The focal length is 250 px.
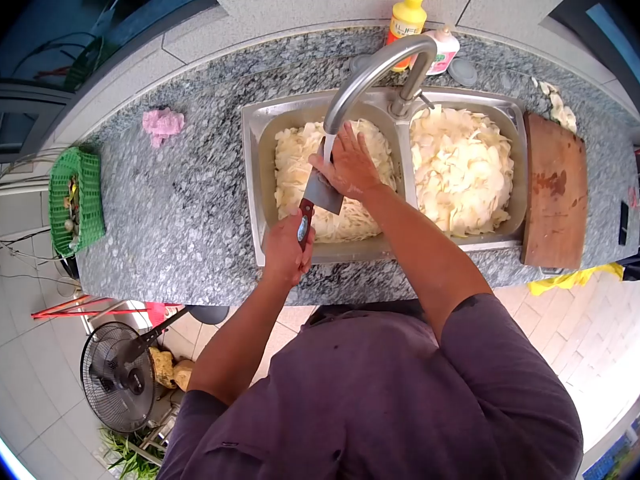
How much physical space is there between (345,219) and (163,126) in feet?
1.814

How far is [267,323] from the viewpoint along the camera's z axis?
36.9 centimetres

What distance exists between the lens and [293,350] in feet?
1.164

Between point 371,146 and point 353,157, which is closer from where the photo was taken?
point 353,157

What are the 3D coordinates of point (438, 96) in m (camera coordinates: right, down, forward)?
(0.274, -0.335, 0.453)

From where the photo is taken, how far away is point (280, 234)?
39.5 cm

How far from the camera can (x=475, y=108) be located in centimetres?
49.2

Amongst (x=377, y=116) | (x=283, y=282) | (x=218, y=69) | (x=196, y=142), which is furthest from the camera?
(x=377, y=116)

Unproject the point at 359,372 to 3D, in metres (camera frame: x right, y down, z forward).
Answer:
(0.047, 0.154, 0.256)

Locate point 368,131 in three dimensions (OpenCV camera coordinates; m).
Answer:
(0.134, -0.300, 0.627)

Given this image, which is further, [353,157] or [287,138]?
[287,138]

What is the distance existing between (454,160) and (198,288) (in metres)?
0.735

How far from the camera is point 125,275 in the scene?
2.187ft

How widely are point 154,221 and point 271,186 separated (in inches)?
14.47

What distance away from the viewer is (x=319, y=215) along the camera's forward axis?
613 mm

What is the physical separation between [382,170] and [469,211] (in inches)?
9.96

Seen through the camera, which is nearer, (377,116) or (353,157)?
(353,157)

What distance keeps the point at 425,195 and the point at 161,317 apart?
1.773 m

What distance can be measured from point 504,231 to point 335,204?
1.594 feet

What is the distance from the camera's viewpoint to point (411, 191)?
1.770ft

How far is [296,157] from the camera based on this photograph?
618 millimetres

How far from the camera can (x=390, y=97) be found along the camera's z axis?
1.600 ft

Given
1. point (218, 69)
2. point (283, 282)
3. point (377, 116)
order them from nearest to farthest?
point (283, 282), point (218, 69), point (377, 116)
